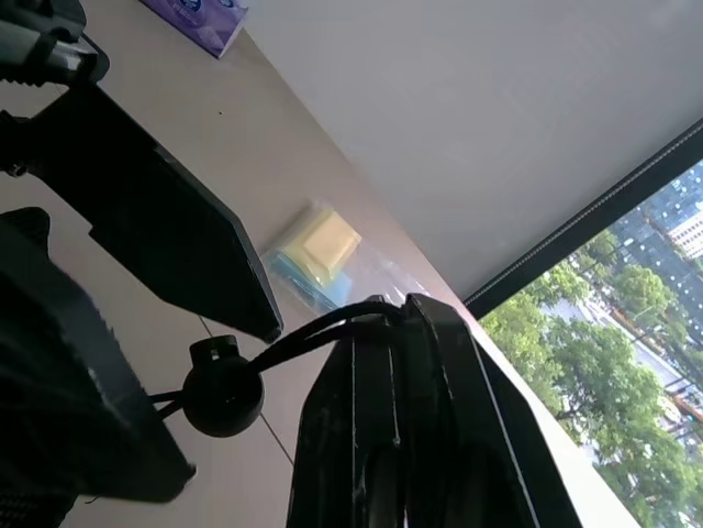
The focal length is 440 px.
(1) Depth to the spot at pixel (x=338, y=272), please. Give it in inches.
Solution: I'd estimate 17.0 inches.
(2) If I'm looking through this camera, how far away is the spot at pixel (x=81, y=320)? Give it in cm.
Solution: Looks like 6.3 centimetres.
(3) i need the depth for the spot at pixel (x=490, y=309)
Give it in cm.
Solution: 76.5 centimetres from the camera.
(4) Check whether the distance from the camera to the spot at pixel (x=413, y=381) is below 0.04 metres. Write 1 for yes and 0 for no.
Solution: 0
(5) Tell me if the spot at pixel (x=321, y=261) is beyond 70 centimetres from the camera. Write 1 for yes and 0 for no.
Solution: 0
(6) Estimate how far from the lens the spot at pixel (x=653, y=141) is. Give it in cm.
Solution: Estimated at 79.2 centimetres.
